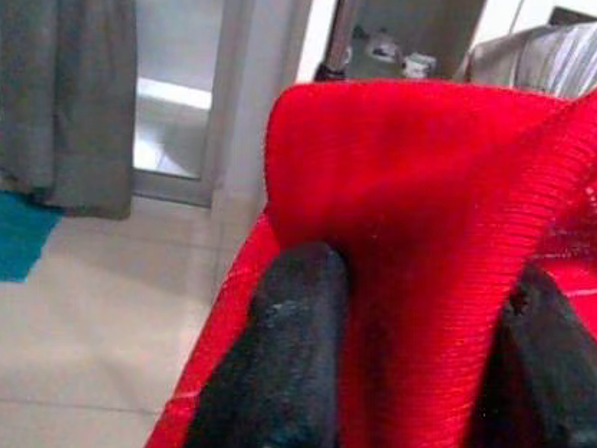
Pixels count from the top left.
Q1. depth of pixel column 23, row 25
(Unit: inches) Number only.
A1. 44.6

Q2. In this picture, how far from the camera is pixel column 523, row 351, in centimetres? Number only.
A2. 6.0

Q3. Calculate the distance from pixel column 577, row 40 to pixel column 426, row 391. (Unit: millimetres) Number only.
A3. 609

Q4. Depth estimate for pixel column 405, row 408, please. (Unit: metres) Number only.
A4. 0.067

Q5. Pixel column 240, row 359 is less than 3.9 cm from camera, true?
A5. no

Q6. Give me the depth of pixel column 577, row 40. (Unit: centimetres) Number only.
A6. 57.1

